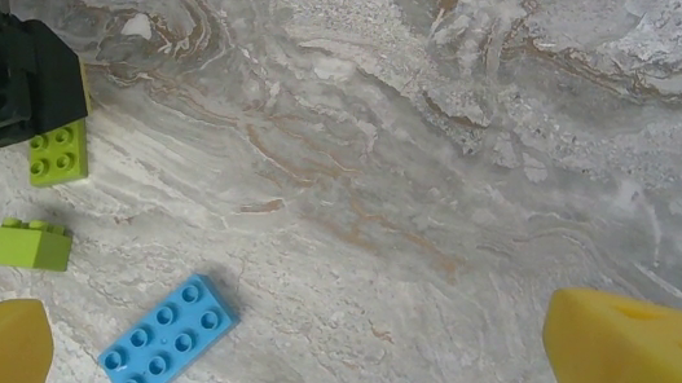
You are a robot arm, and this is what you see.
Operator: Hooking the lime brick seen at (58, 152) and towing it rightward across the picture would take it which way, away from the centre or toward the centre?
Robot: toward the centre
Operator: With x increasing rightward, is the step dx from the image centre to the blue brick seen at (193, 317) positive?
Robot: no
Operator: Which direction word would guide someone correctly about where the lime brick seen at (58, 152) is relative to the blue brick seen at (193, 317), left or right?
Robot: left
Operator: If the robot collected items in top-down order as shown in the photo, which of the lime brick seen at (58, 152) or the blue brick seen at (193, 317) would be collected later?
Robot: the blue brick
